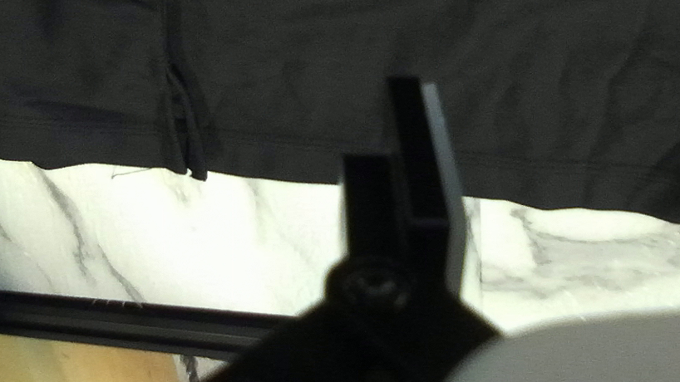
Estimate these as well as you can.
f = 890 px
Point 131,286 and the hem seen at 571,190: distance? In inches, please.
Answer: roughly 9.3 inches
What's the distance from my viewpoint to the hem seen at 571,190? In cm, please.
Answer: roughly 38.1 centimeters
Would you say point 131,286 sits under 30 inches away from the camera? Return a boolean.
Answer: true
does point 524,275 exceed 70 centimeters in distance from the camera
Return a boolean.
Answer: false
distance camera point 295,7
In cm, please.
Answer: roughly 35.5 centimeters
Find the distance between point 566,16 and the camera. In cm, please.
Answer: roughly 33.6 centimeters
